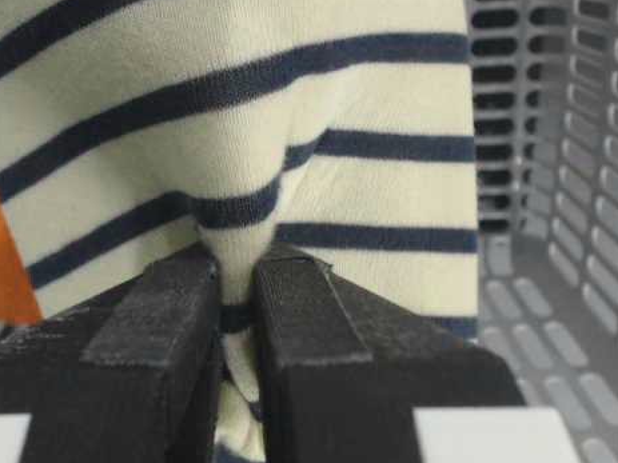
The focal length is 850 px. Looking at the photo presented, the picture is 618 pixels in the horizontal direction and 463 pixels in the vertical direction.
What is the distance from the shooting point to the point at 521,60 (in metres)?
0.443

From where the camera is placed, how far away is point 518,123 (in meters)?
0.455

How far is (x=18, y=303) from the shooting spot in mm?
383

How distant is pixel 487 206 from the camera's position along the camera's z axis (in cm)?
48.4

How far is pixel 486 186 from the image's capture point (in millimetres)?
477

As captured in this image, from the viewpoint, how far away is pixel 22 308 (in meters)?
0.385
